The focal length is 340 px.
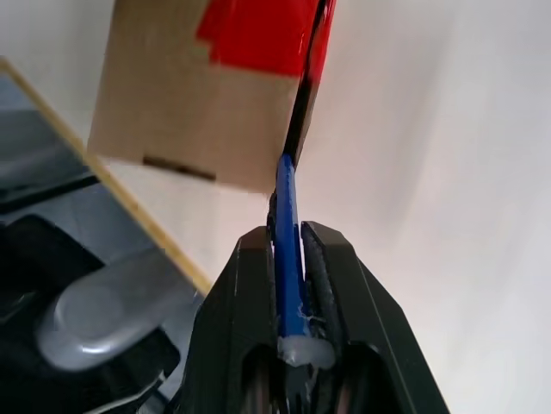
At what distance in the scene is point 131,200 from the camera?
8.86 inches

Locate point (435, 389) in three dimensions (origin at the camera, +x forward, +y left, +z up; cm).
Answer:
(5.5, -2.7, -3.0)

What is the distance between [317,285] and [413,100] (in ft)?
0.546

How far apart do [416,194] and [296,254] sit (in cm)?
15.0

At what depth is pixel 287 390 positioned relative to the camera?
6.1 cm

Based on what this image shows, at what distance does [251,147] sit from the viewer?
124 millimetres

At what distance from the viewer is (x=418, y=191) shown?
0.664 ft

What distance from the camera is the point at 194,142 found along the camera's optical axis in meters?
0.126

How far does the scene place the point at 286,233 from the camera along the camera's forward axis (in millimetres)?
84

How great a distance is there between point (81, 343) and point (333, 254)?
0.381m

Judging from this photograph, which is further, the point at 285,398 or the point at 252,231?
the point at 252,231

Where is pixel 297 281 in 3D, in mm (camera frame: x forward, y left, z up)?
(71, -6, -15)

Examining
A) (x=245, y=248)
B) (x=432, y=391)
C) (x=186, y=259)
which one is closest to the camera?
(x=432, y=391)

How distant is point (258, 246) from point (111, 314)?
37.2 centimetres

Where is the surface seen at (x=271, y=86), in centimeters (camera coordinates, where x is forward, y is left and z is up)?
(12.1, 0.0, 4.3)

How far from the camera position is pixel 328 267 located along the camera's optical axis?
69mm

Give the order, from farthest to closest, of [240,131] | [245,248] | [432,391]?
[240,131], [245,248], [432,391]

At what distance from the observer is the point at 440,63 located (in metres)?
0.194

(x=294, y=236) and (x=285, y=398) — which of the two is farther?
(x=294, y=236)

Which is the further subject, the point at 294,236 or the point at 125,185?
the point at 125,185

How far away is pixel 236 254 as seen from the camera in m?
0.074
